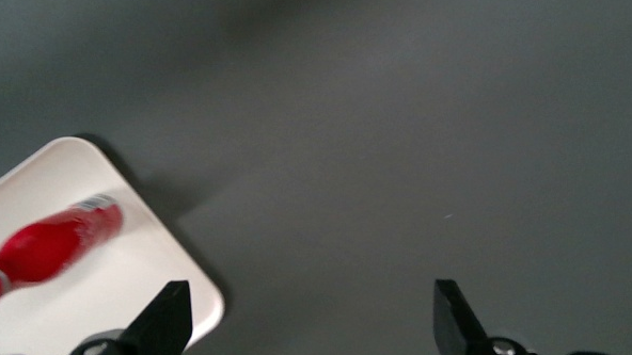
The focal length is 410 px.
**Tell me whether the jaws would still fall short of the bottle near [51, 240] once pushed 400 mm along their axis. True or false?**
False

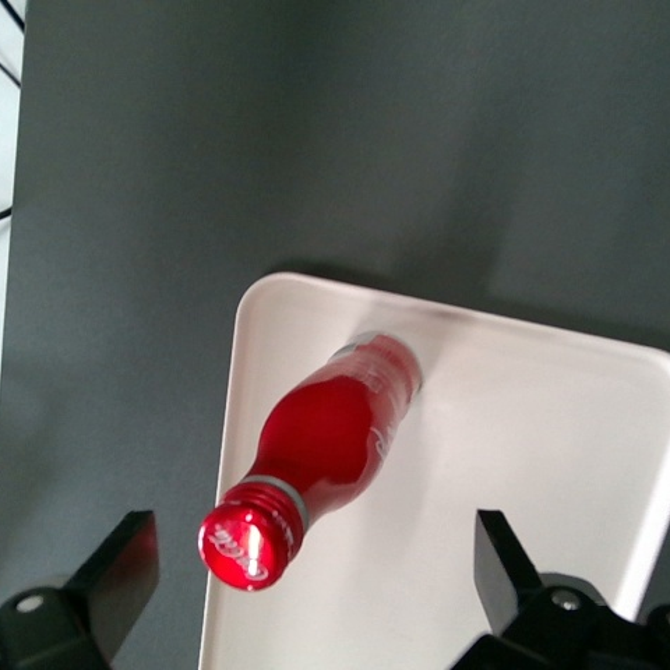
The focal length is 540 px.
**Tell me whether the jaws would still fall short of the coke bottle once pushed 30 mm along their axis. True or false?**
True

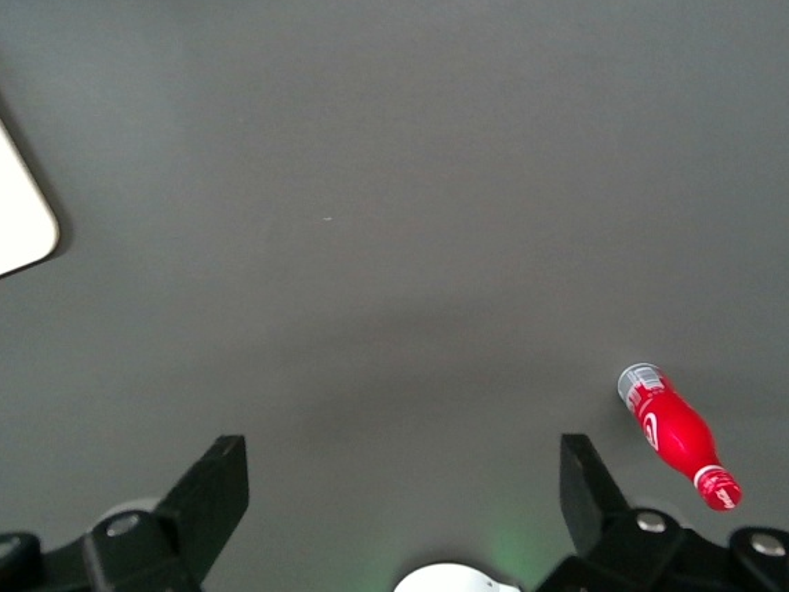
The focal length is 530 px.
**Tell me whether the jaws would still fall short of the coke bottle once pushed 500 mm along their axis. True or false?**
False

